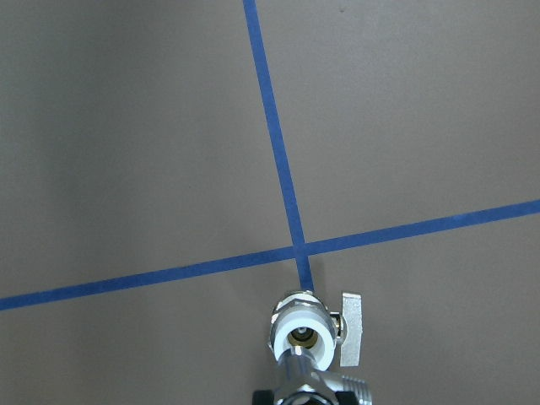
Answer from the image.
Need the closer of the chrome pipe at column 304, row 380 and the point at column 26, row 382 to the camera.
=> chrome pipe at column 304, row 380
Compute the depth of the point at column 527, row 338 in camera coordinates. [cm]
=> 30.0
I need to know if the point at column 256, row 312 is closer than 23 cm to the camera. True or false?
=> False.
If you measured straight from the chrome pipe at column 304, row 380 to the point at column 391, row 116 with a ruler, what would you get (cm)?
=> 22.9
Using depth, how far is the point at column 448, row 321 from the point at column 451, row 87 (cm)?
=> 18.7
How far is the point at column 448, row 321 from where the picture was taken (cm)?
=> 30.5
